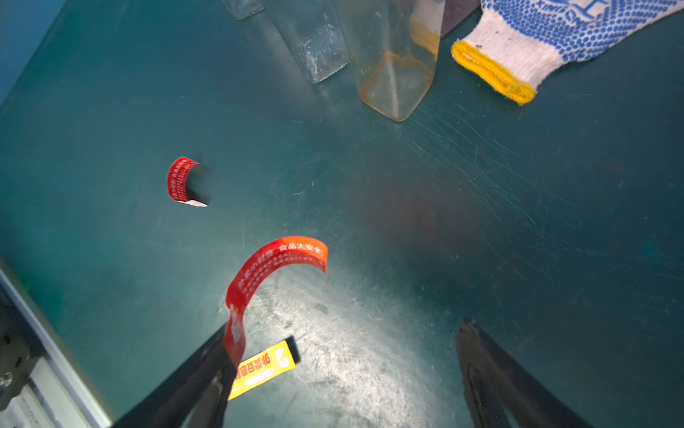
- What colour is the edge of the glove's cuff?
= Yellow
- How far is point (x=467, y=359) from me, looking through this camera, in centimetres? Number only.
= 8.7
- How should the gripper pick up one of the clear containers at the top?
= Grip it gently by its sides, using just enough force to keep it from slipping without squashing it.
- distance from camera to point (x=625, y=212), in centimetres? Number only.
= 16.5
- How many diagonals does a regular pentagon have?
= Five
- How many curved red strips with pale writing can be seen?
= Two
